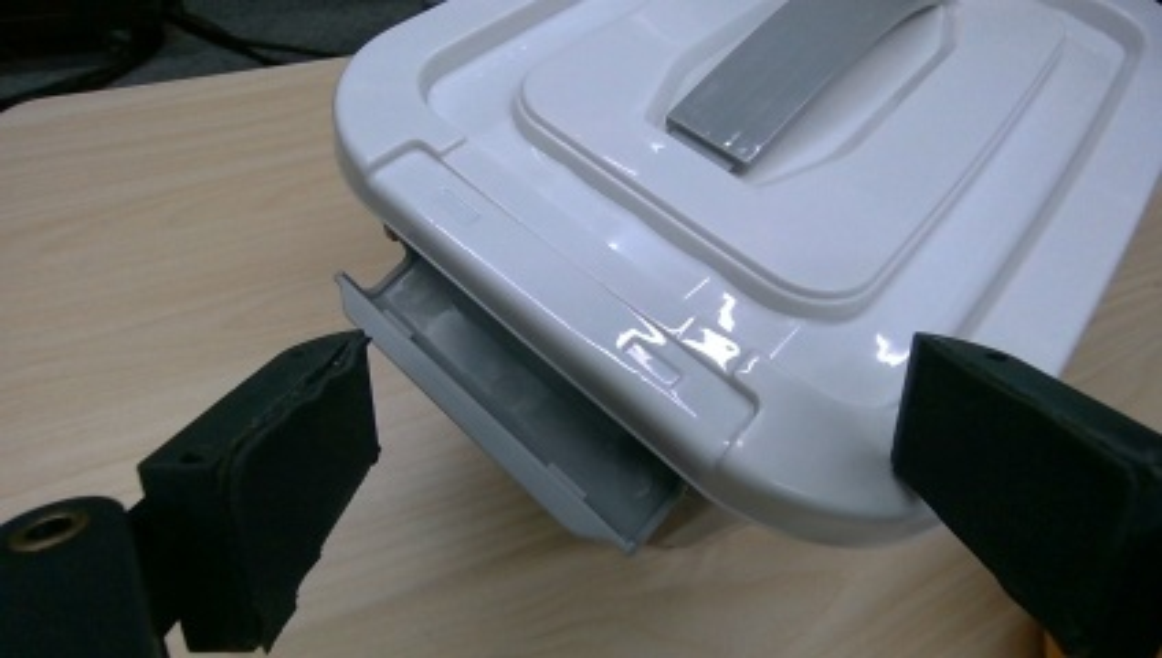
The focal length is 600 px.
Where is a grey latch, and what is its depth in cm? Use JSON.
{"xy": [522, 412], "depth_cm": 13.0}
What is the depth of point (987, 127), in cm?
15.4
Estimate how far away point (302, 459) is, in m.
0.072
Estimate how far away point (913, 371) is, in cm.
8.4
